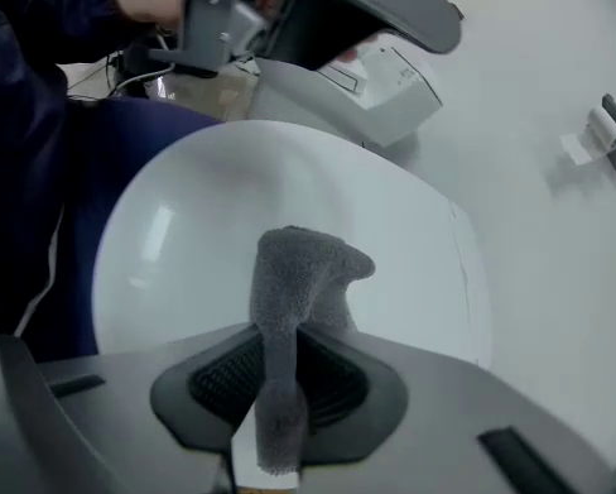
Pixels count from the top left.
(1) How far is the spot at column 437, row 138 from where the picture was taken? Answer in a sentence.
Solution: The depth of the spot at column 437, row 138 is 70.5 cm.
(2) Camera distance of the spot at column 208, row 108? Answer in a sentence.
Solution: The distance between the lens and the spot at column 208, row 108 is 65.9 cm.
(3) how far is it the spot at column 174, row 295 to the spot at column 183, row 148
Answer in a sentence.
Solution: In the real scene, the spot at column 174, row 295 and the spot at column 183, row 148 are separated by 10.5 cm, point to point.
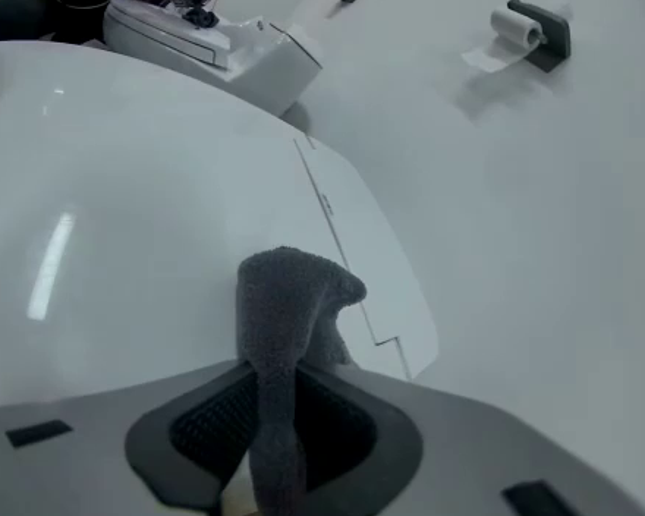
(4) How far is the spot at column 425, row 200 from where the picture was taken? Answer in a sentence.
Solution: The depth of the spot at column 425, row 200 is 48.4 cm.
(5) Camera distance of the spot at column 207, row 359? Answer in a sentence.
Solution: The distance between the lens and the spot at column 207, row 359 is 10.4 cm.
(6) how far is it the spot at column 425, row 200 to the spot at column 207, row 359
Answer in a sentence.
Solution: In the real scene, the spot at column 425, row 200 and the spot at column 207, row 359 are separated by 51.4 cm, point to point.
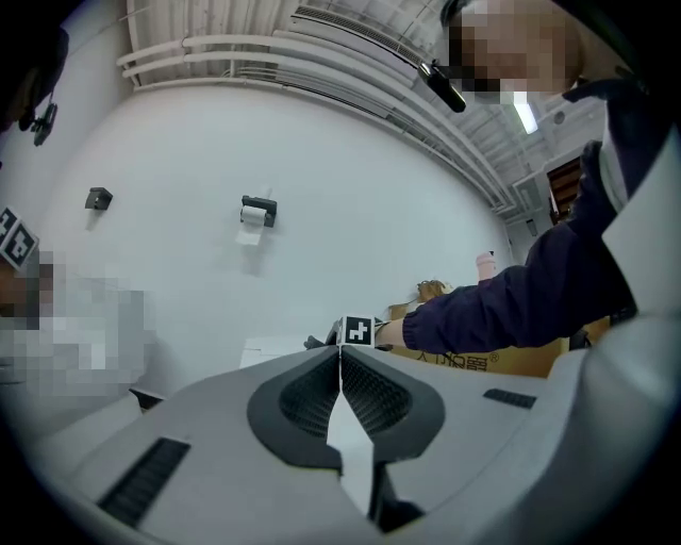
(7) How far is the spot at column 417, row 136 from where the picture was taken? Answer in a sentence.
Solution: The depth of the spot at column 417, row 136 is 156.9 cm.
(8) Camera distance of the spot at column 205, row 265? Answer in a sentence.
Solution: The distance between the lens and the spot at column 205, row 265 is 60.8 cm.
(9) how far is it the spot at column 205, row 265 to the spot at column 324, row 230
Answer in a sentence.
Solution: In the real scene, the spot at column 205, row 265 and the spot at column 324, row 230 are separated by 62.0 cm, point to point.
